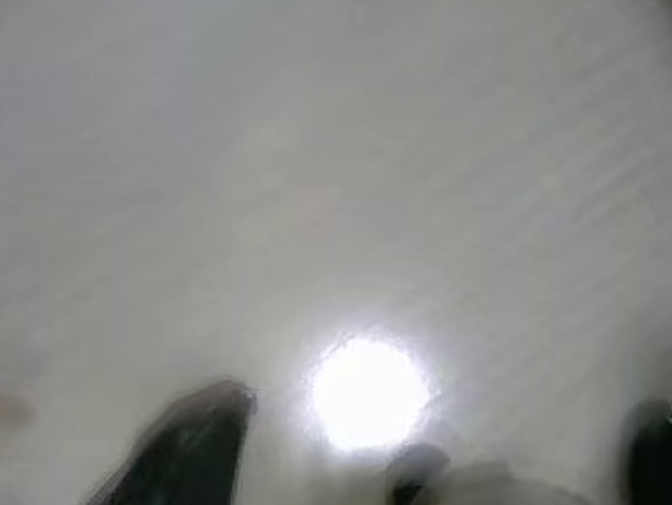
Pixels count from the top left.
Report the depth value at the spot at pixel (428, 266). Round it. Somewhere near 64 centimeters.
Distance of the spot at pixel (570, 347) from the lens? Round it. The depth is 60 centimeters.
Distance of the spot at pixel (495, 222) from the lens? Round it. About 65 centimeters from the camera.
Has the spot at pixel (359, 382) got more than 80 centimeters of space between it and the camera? No
